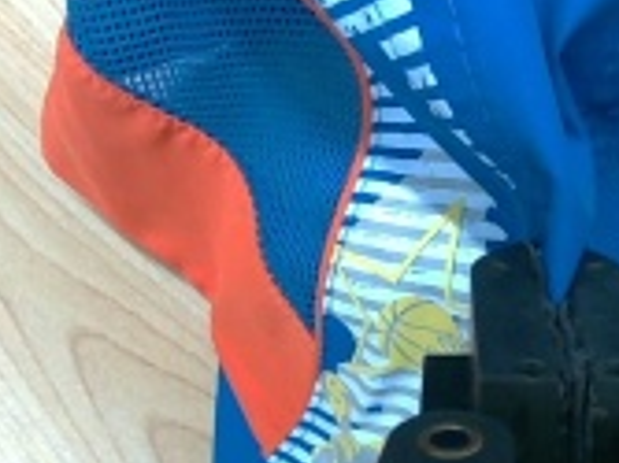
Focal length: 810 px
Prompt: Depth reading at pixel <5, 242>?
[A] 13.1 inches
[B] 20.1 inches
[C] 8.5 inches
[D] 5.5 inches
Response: [C] 8.5 inches

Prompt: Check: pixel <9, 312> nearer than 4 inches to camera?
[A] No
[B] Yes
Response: [A] No

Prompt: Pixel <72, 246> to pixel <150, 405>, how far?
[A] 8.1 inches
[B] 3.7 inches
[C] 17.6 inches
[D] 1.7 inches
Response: [D] 1.7 inches

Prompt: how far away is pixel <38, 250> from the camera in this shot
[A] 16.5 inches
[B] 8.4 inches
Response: [B] 8.4 inches

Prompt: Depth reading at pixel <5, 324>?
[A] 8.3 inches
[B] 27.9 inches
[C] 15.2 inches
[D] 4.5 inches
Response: [A] 8.3 inches

